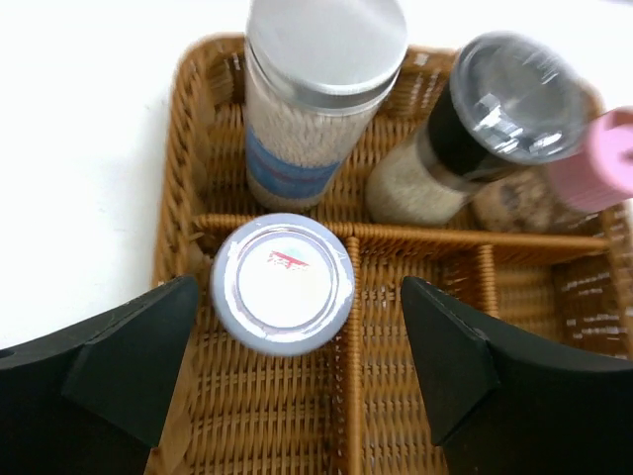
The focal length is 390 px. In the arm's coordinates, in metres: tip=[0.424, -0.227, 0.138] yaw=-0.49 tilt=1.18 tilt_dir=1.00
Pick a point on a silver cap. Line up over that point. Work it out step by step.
Silver cap: at (282, 274)
Spot straight below the gripper: (290, 292)
Error right in the picture ≈ -0.004 m
Error up in the picture ≈ 0.007 m
Picture right, in the arm's axes = (cos(yaw), sin(yaw)) = (cos(-0.49), sin(-0.49)) = (0.882, -0.471)
Picture up, in the arm's axes = (-sin(yaw), cos(yaw)) = (0.471, 0.882)
Move = error right × picture right + error up × picture up = -0.004 × (0.882, -0.471) + 0.007 × (0.471, 0.882) = (0.000, 0.008) m
New position = tip + move = (0.424, -0.227) + (0.000, 0.008) = (0.424, -0.219) m
Distance to move = √(0.000² + 0.008²) = 0.008 m
Already lined up (within 0.02 m)? 0.008 < 0.02, so yes
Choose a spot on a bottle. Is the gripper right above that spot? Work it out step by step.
Bottle: at (508, 113)
Spot straight below the gripper: (290, 292)
Error right in the picture ≈ 0.083 m
Error up in the picture ≈ 0.069 m
Picture right, in the arm's axes = (cos(yaw), sin(yaw)) = (cos(-0.49), sin(-0.49)) = (0.882, -0.471)
Picture up, in the arm's axes = (-sin(yaw), cos(yaw)) = (0.471, 0.882)
Move = error right × picture right + error up × picture up = 0.083 × (0.882, -0.471) + 0.069 × (0.471, 0.882) = (0.106, 0.022) m
New position = tip + move = (0.424, -0.227) + (0.106, 0.022) = (0.530, -0.205) m
Distance to move = √(0.106² + 0.022²) = 0.108 m
Lined up (within 0.02 m)? 0.108 ≥ 0.02, so no
